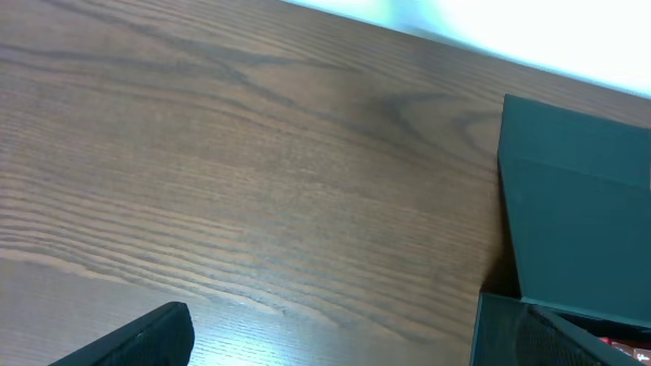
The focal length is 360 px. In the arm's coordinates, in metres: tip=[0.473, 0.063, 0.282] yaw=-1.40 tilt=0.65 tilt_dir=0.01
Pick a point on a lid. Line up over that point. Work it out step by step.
Lid: at (599, 260)
Spot straight below the gripper: (315, 277)
Offset right in the image ≈ 0.283 m
Offset up in the image ≈ 0.019 m
Image right, in the arm's axes = (cos(yaw), sin(yaw)) = (cos(-1.40), sin(-1.40)) = (0.170, -0.985)
Image up, in the arm's axes = (-sin(yaw), cos(yaw)) = (0.985, 0.170)
Move = offset right · image right + offset up · image up = 0.283 · (0.170, -0.985) + 0.019 · (0.985, 0.170) = (0.067, -0.276) m
Goal = tip + move = (0.473, 0.063) + (0.067, -0.276) = (0.540, -0.213) m
Distance to move = √(0.067² + (-0.276)²) = 0.284 m
Lined up to begin with (within 0.02 m)? 0.284 ≥ 0.02, so no
